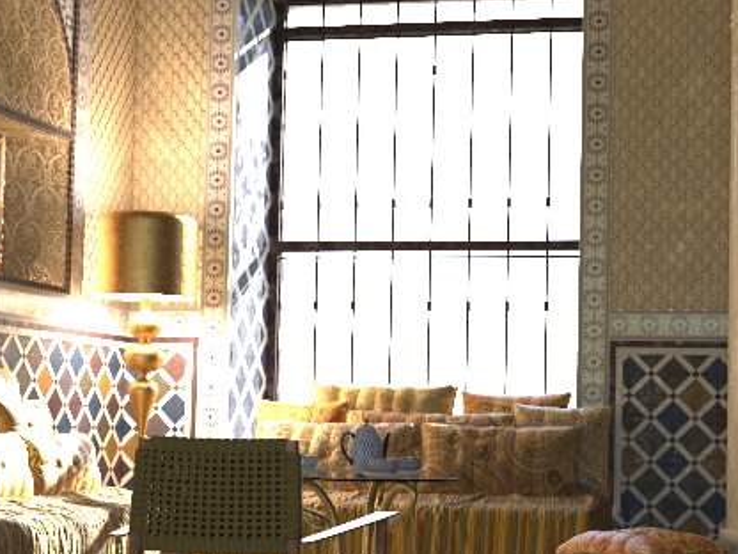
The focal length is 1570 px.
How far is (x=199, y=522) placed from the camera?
18.6 feet

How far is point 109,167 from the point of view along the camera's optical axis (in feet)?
41.0

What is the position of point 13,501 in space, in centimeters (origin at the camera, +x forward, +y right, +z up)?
(908, -203, -129)

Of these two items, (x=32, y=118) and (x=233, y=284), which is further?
(x=233, y=284)

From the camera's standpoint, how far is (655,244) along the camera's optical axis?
462 inches

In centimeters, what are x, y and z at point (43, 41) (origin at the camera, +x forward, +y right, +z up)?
(1146, -232, 167)

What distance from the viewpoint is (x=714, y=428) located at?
1146 centimetres

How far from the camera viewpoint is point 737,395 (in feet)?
34.9

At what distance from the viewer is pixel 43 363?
11436 millimetres

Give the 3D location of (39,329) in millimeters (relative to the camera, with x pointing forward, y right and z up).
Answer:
(11387, -2347, -380)

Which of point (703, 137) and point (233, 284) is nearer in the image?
point (703, 137)

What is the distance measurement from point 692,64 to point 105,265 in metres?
4.63

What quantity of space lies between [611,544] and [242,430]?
4358 mm

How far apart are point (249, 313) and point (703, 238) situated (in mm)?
3811

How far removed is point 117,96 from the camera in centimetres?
1268

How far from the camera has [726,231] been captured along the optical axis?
38.0 ft

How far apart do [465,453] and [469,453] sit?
25 mm

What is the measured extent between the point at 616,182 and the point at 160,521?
22.5 ft

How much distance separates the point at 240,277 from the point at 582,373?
296 centimetres

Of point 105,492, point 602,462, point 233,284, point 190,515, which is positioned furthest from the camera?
point 233,284

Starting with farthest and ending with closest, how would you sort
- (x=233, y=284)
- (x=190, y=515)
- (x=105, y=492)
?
(x=233, y=284), (x=105, y=492), (x=190, y=515)

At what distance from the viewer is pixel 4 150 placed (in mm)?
11433
